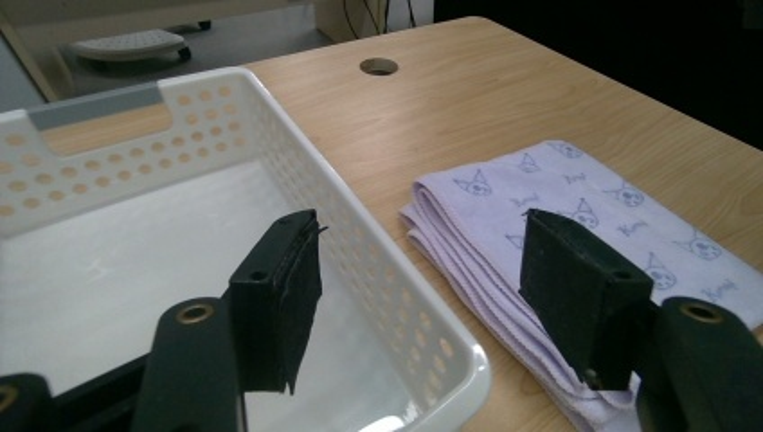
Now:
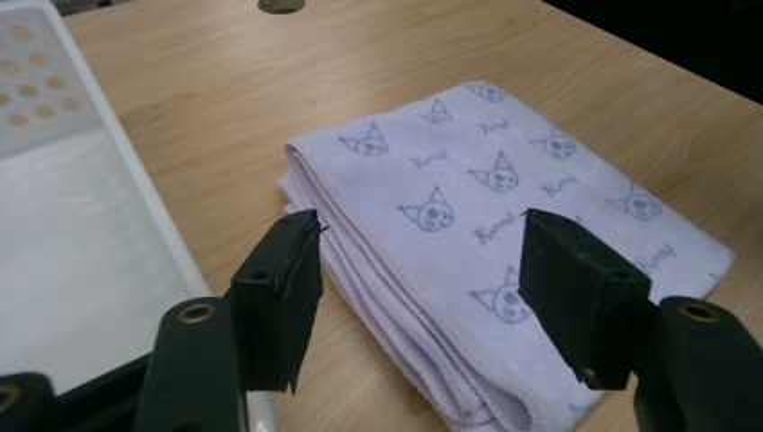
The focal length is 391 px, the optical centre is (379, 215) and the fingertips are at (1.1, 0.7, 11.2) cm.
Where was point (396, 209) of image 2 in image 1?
[504, 237]
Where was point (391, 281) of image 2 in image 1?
[507, 291]
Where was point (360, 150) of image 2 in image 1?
[470, 190]
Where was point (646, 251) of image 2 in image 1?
[711, 283]
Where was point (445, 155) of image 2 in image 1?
[537, 198]
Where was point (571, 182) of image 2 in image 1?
[642, 226]
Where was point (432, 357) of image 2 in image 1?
[549, 345]
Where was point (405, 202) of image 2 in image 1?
[511, 232]
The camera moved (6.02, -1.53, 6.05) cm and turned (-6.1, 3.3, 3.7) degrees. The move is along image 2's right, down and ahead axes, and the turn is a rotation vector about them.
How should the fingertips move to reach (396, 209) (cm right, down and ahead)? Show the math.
In image 1: (504, 237)
Lens distortion: small
Without the rotation = (504, 237) rotated by (6.1, -3.3, -3.7) degrees = (479, 188)
Shift in x = 479 − 396 = 83 px
Pixels from centre = 479 − 379 = 100 px
Depth = (focal length × move right − pixels from centre × move ahead) ÷ shift = (391 × 6.02 − 100 × 6.05) ÷ 83 = (2353.82 − 605) ÷ 83 = 1748.82 ÷ 83 = 21.1 cm
Right of the camera = (x − centre x) × depth ÷ focal length = (396 − 379) × 21.1 ÷ 391 = 0.9 cm
Down from the camera = (y − centre y) × depth ÷ focal length = (209 − 215) × 21.1 ÷ 391 = -0.3 cm
From the fingertips = (right, down, depth) − fingertips = (0.9, -0.3, 21.1) − (1.1, 0.7, 11.2) = (-0.2, -1.0, 9.9) cm
Would the fingertips close on that exact spot? no
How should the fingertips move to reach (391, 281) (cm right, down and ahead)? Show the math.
In image 1: (507, 291)
Lens distortion: small
Without the rotation = (507, 291) rotated by (6.1, -3.3, -3.7) degrees = (484, 240)
Shift in x = 484 − 391 = 93 px
Pixels from centre = 484 − 379 = 105 px
Depth = (focal length × move right − pixels from centre × move ahead) ÷ shift = (391 × 6.02 − 105 × 6.05) ÷ 93 = (2353.82 − 635.25) ÷ 93 = 1718.57 ÷ 93 = 18.5 cm
Right of the camera = (x − centre x) × depth ÷ focal length = (391 − 379) × 18.5 ÷ 391 = 0.6 cm
Down from the camera = (y − centre y) × depth ÷ focal length = (281 − 215) × 18.5 ÷ 391 = 3.1 cm
From the fingertips = (right, down, depth) − fingertips = (0.6, 3.1, 18.5) − (1.1, 0.7, 11.2) = (-0.5, 2.4, 7.3) cm
Would the fingertips close on that exact spot? no
